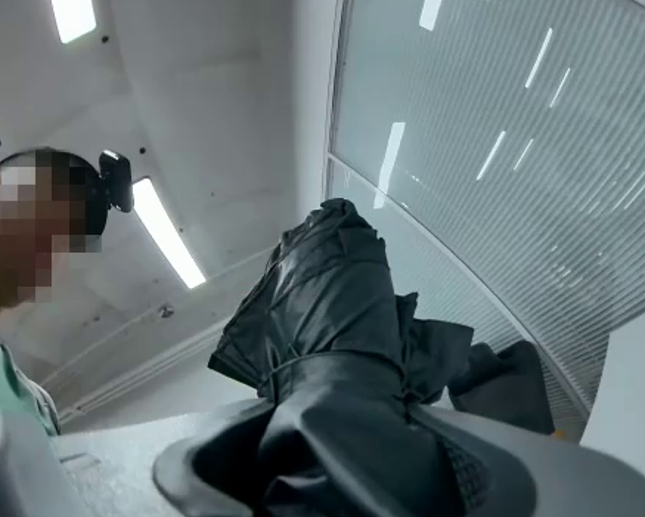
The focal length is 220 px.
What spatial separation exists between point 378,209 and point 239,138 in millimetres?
1827

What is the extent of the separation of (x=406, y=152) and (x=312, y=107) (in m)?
0.86

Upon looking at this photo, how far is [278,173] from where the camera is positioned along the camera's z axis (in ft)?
7.99

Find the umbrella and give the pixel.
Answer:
[329, 361]

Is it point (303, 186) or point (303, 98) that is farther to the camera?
point (303, 186)

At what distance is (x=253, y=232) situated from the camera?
321.1 cm

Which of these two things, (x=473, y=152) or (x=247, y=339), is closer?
(x=247, y=339)

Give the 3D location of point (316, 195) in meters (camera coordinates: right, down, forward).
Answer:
(-0.052, -0.523, 1.855)

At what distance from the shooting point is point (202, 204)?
2487mm

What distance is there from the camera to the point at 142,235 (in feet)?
7.12

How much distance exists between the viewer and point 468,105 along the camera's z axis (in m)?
0.61

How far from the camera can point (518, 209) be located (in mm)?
592

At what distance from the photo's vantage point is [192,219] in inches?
99.00

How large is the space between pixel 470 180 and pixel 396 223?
1.598ft

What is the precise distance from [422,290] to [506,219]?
62.5 centimetres

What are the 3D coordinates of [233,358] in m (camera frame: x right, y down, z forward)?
(-0.055, 0.059, 0.122)

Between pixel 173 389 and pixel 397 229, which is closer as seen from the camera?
pixel 397 229

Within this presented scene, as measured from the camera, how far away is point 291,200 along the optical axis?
2.42 metres
